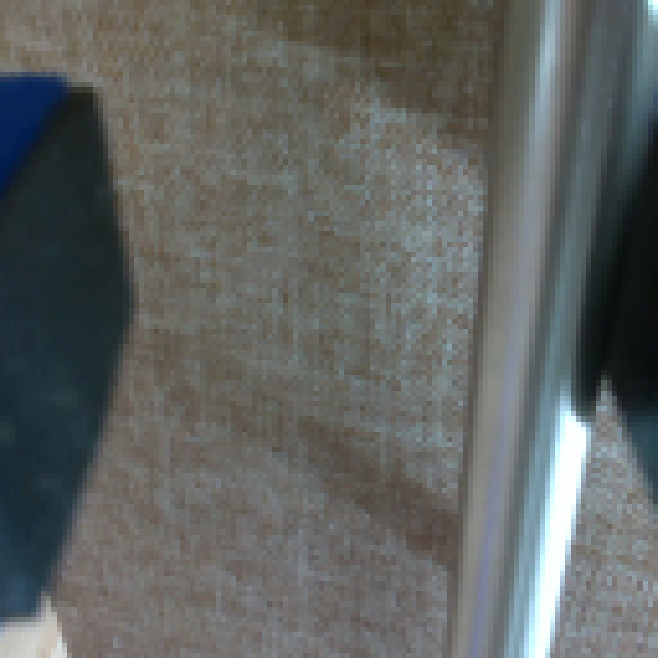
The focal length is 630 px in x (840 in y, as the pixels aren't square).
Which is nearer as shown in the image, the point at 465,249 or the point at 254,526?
the point at 465,249

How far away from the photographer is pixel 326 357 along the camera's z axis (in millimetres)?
109

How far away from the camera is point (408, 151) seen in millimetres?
90

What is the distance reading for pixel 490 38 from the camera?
0.268ft

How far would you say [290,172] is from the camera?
9.8cm

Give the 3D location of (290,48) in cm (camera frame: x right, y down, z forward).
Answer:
(-0.6, -3.0, 9.0)

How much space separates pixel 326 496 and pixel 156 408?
1.41 inches

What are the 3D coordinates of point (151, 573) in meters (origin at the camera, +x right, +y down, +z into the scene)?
(-0.041, 0.042, 0.146)

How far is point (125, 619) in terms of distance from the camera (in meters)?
0.157

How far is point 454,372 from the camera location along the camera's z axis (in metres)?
0.103

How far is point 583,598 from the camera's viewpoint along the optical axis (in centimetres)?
11.6

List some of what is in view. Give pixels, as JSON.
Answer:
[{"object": "thin silver bar", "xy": [526, 336]}]

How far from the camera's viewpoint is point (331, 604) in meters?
0.133

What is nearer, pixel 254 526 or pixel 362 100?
pixel 362 100

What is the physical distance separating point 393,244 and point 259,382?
0.111ft

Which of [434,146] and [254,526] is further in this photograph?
[254,526]

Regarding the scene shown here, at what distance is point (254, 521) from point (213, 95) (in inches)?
2.58

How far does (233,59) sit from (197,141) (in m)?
0.012
